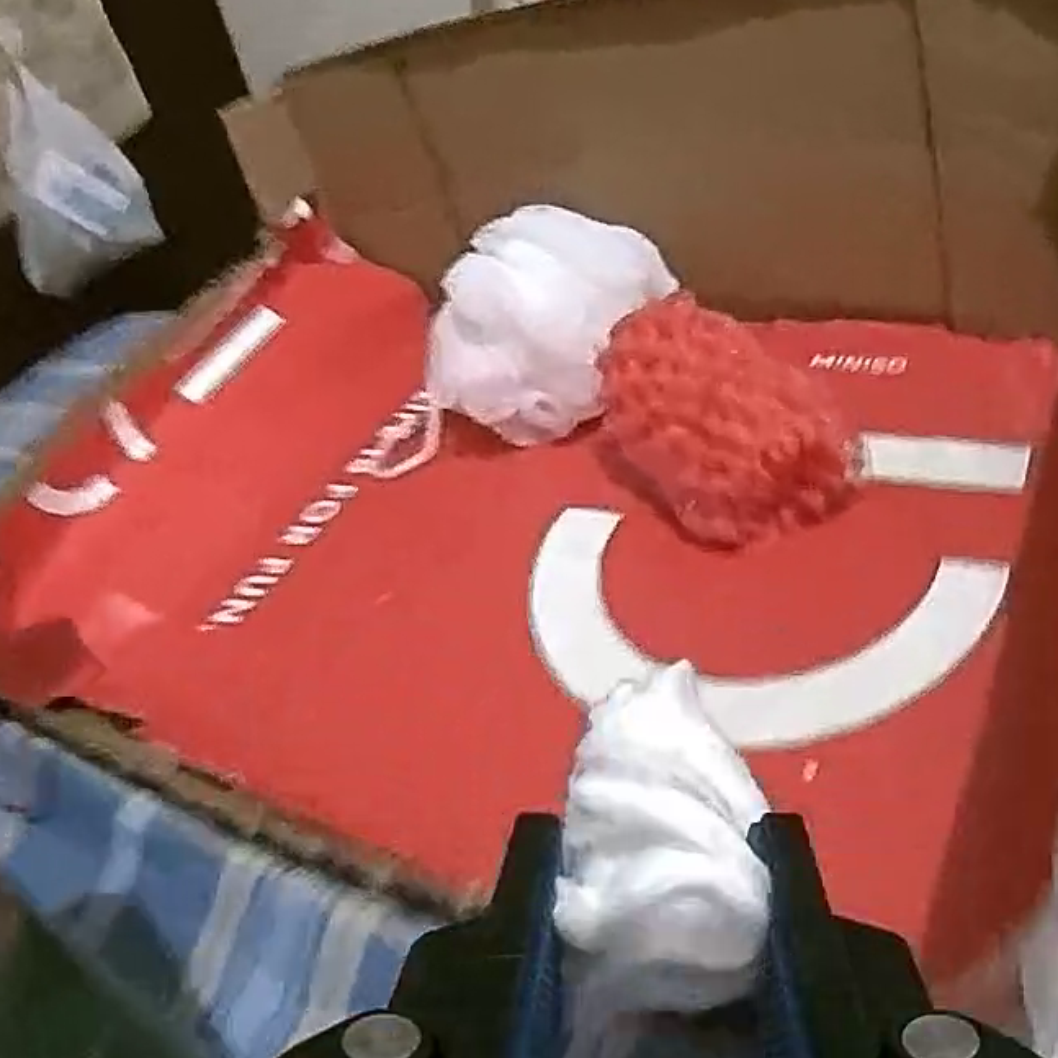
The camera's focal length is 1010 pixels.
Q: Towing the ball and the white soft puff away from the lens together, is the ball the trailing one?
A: no
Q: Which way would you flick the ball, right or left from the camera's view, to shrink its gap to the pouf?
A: left
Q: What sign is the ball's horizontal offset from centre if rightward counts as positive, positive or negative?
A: positive
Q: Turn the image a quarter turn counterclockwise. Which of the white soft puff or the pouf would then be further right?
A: the white soft puff
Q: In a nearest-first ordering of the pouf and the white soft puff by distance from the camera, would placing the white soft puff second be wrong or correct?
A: wrong
